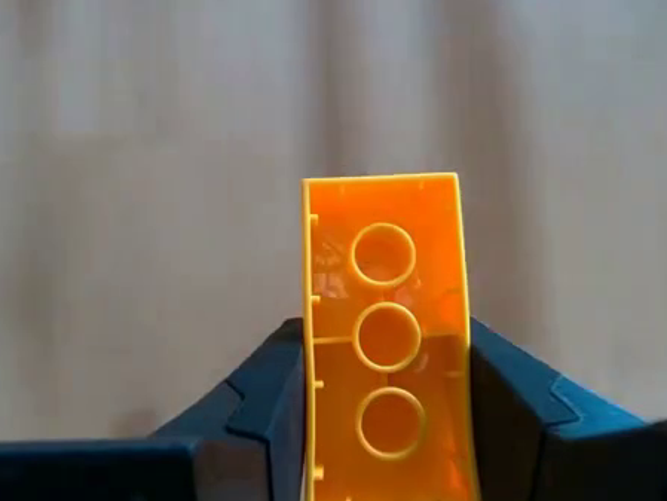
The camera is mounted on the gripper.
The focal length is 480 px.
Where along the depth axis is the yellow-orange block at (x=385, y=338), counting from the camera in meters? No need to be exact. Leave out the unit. 0.09
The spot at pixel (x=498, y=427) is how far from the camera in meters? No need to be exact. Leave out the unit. 0.07
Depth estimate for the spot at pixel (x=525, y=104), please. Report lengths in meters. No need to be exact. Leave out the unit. 0.20
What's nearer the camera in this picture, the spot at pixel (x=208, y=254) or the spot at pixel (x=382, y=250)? spot at pixel (x=382, y=250)
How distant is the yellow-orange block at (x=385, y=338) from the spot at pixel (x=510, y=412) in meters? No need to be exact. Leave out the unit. 0.03
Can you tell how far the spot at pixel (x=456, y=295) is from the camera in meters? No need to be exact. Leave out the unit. 0.09
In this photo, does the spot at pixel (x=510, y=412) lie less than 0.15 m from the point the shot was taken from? Yes
